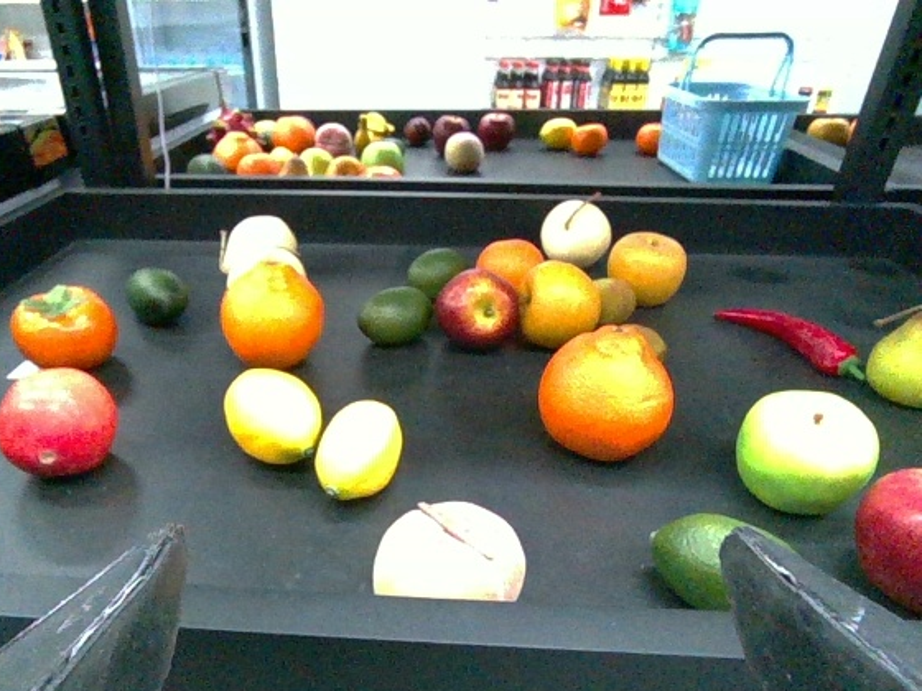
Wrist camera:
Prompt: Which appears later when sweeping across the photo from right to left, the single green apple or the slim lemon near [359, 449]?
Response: the slim lemon

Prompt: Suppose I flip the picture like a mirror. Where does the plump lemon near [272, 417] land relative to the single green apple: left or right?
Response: right

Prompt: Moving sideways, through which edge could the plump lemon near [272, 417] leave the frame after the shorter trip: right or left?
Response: left

